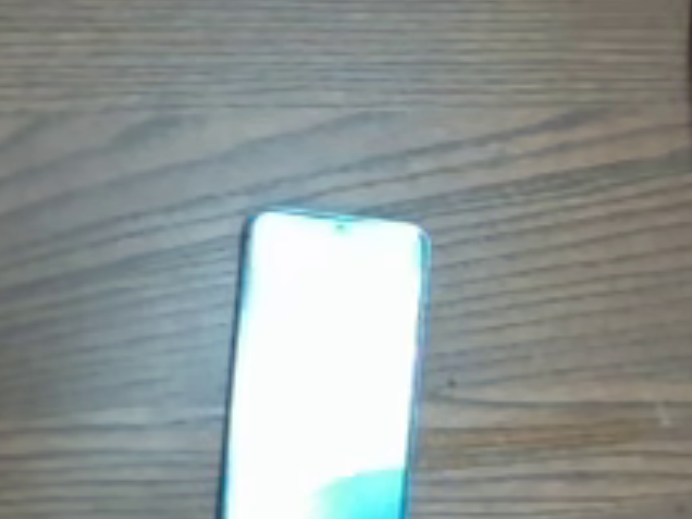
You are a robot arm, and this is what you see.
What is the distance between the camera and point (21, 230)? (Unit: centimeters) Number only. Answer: 42.0
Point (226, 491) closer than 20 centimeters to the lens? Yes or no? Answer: no
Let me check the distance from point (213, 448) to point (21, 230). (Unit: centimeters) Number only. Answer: 11.6
